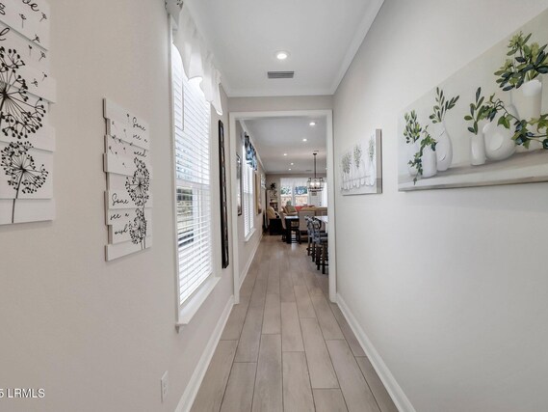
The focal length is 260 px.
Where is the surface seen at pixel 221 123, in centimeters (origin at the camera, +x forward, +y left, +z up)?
(273, 56, 87)

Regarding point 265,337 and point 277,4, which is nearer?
point 277,4

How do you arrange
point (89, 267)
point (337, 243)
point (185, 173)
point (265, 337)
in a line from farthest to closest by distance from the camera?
point (337, 243) → point (265, 337) → point (185, 173) → point (89, 267)

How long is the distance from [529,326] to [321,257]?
13.2 feet

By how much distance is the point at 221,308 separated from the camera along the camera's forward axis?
2.61 metres

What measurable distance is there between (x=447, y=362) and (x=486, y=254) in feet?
1.88

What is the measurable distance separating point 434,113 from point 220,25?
1756 mm

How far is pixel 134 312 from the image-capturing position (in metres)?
1.07

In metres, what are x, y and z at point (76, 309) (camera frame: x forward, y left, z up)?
(0.76, 0.58, -0.30)

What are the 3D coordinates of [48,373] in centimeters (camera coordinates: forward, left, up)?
(66, 57, -43)

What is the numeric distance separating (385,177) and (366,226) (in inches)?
21.5

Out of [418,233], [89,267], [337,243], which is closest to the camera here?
[89,267]

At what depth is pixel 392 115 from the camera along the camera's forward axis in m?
1.64

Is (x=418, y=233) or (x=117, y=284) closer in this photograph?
(x=117, y=284)

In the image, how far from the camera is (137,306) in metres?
1.10

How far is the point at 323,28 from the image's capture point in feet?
6.79

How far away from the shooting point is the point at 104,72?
90 centimetres

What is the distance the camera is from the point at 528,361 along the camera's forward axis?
2.53ft

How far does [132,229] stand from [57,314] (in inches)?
16.2

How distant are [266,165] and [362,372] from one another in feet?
28.0

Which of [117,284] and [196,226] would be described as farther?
[196,226]

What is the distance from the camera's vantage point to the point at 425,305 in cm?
131

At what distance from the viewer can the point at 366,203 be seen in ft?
7.07
